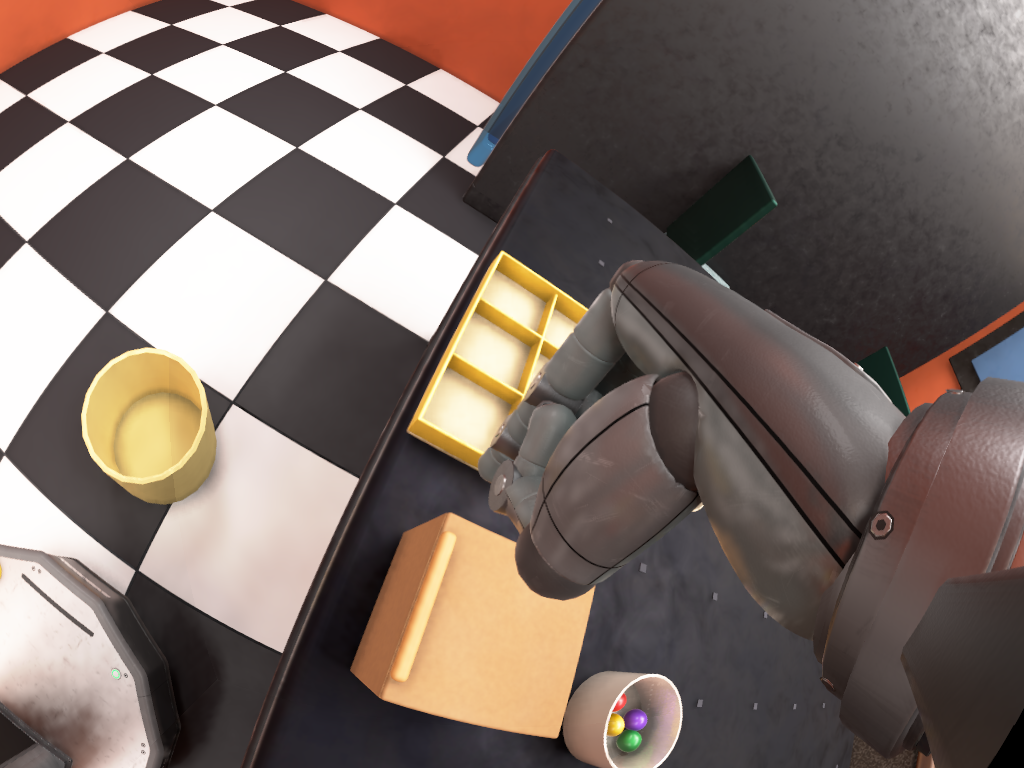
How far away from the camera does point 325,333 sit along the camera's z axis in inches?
47.09

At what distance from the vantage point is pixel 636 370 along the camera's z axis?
168 mm

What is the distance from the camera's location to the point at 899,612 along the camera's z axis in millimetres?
32

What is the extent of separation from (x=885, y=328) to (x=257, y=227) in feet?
8.749

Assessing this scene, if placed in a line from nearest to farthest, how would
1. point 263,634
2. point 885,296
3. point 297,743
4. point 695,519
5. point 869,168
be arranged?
point 297,743 < point 695,519 < point 263,634 < point 869,168 < point 885,296

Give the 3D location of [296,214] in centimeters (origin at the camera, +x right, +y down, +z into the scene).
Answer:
(-74.8, -58.8, 131.2)

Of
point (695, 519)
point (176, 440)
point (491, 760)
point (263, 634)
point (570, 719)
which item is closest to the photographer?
point (491, 760)

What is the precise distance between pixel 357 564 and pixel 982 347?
307.7cm

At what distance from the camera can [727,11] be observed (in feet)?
2.957

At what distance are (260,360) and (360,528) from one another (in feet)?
3.050

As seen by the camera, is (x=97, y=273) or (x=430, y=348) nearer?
(x=430, y=348)

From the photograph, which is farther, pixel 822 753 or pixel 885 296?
pixel 885 296

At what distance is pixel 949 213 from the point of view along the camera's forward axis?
102.9 centimetres

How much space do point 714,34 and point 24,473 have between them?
2.313m

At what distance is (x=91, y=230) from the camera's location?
34.06 inches

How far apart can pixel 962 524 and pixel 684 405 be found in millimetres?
58

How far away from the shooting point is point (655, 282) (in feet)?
0.372

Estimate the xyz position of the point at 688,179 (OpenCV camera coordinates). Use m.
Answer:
(0.661, -0.765, 1.422)

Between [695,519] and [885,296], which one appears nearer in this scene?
[695,519]

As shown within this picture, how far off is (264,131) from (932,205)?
2.728 meters

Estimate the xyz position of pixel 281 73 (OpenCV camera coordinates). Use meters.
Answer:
(-1.160, -1.562, 1.593)

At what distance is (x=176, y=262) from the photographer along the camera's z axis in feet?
3.318

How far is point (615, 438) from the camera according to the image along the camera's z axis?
89 mm
